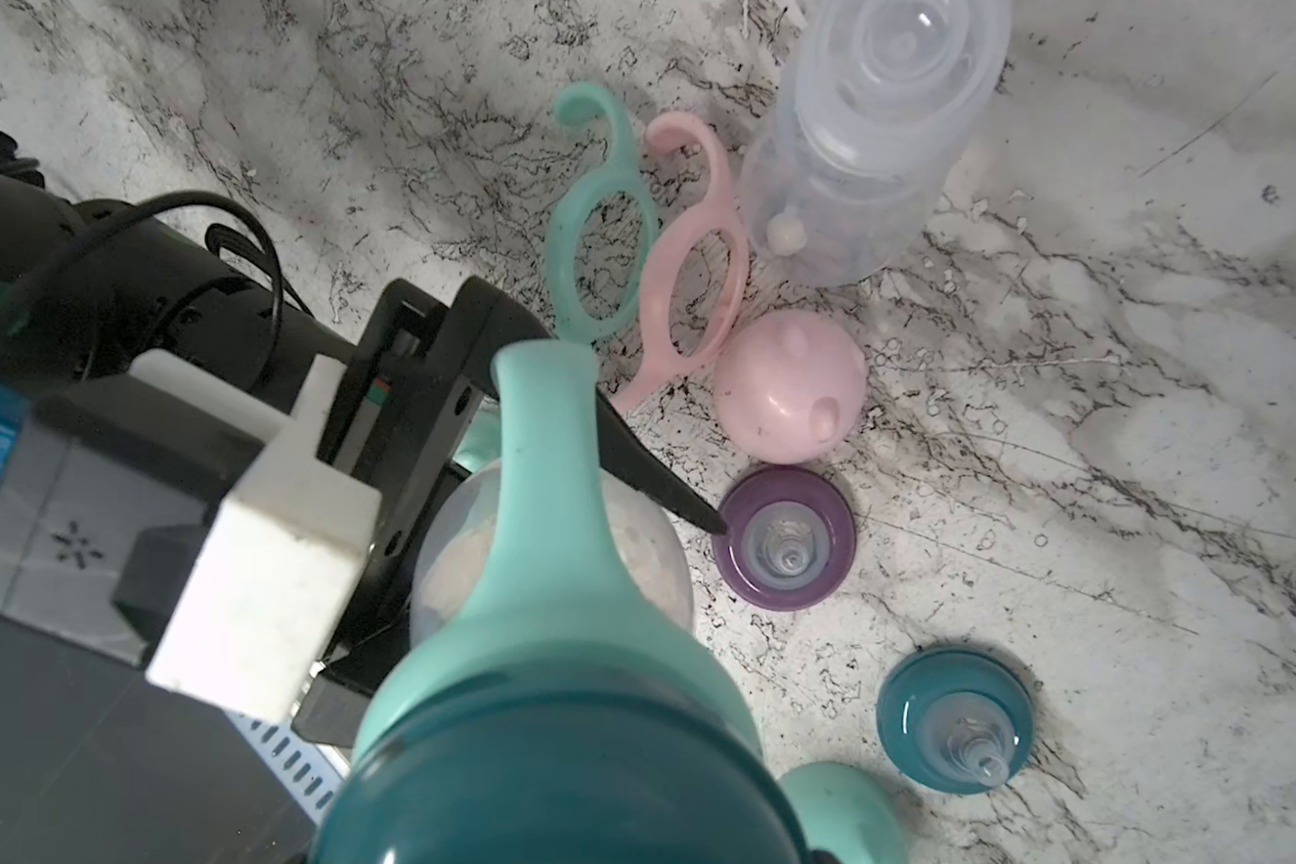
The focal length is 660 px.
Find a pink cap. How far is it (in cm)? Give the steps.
Position in the image: (791, 369)
Opposite edges: (712, 387), (866, 387)
Apparent size = 866 - 712 = 154 px
True size: about 6.4 cm
Depth = focal length * true size / apparent size = 660 * 6.4 / 154 = 27.4 cm
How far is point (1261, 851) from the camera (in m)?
0.30
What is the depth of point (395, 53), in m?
0.35
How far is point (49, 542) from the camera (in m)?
0.09
